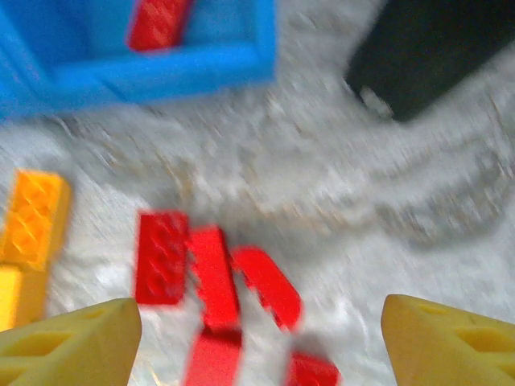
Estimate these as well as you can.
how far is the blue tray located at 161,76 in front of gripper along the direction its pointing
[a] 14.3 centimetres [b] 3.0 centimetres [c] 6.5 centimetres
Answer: a
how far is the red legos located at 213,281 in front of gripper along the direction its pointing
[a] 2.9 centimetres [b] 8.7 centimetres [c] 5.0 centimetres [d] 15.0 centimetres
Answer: b
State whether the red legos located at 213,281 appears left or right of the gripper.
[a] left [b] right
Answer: a
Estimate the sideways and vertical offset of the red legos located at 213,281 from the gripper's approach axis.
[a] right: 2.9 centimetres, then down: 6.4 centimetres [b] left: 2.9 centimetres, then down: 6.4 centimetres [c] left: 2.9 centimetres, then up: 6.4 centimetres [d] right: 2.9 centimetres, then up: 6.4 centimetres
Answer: b
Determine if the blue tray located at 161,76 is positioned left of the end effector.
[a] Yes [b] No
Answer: a
